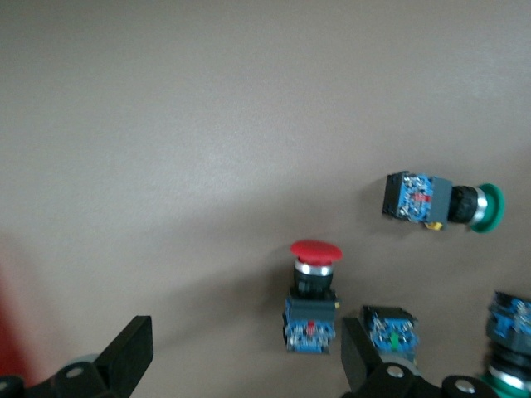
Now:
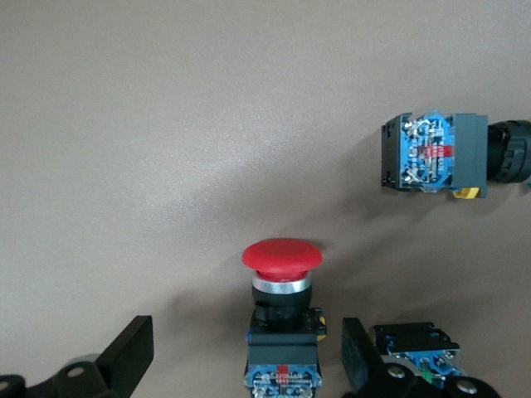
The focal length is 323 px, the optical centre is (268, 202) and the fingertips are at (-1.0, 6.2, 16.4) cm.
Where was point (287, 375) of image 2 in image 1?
[314, 328]
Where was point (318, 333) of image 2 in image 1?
[335, 302]
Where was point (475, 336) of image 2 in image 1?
[427, 318]
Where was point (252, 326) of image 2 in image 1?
[292, 294]
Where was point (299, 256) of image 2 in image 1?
[328, 251]
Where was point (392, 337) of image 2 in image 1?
[376, 312]
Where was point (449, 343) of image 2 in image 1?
[411, 319]
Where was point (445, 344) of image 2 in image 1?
[409, 319]
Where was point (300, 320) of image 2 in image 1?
[323, 294]
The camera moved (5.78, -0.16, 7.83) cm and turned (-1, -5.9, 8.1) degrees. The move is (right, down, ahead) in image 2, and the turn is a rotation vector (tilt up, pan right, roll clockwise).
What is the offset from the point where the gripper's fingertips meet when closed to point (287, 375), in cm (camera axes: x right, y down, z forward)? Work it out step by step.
Same point in image 1: (314, 328)
Lens distortion: small
Without the rotation = (314, 328) rotated by (1, 5.9, -8.1) degrees = (365, 314)
Parallax in x = 365 − 287 = 78 px
Pixels from centre = 365 − 268 = 97 px
Depth = (focal length × move right − pixels from centre × move ahead) ÷ parallax = (323 × 5.78 − 97 × 7.83) ÷ 78 = (1866.94 − 759.51) ÷ 78 = 1107.43 ÷ 78 = 14.2 cm
Right of the camera = (x − centre x) × depth ÷ focal length = (287 − 268) × 14.2 ÷ 323 = 0.8 cm
Down from the camera = (y − centre y) × depth ÷ focal length = (375 − 202) × 14.2 ÷ 323 = 7.6 cm
Offset = (right, down, depth) − fingertips = (0.8, 7.6, 14.2) − (-1.0, 6.2, 16.4) = (1.8, 1.4, -2.2) cm
If I closed now, would that point be between the fingertips? maybe
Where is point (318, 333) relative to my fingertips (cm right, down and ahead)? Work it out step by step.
Same point in image 1: (335, 302)
Lens distortion: small
Without the rotation = (335, 302) rotated by (1, 5.9, -8.1) degrees = (384, 286)
Parallax in x = 384 − 318 = 66 px
Pixels from centre = 384 − 268 = 116 px
Depth = (focal length × move right − pixels from centre × move ahead) ÷ parallax = (323 × 5.78 − 116 × 7.83) ÷ 66 = (1866.94 − 908.28) ÷ 66 = 958.66 ÷ 66 = 14.5 cm
Right of the camera = (x − centre x) × depth ÷ focal length = (318 − 268) × 14.5 ÷ 323 = 2.2 cm
Down from the camera = (y − centre y) × depth ÷ focal length = (333 − 202) × 14.5 ÷ 323 = 5.9 cm
Offset = (right, down, depth) − fingertips = (2.2, 5.9, 14.5) − (-1.0, 6.2, 16.4) = (3.2, -0.3, -1.9) cm
If I closed now, would that point be between the fingertips? maybe
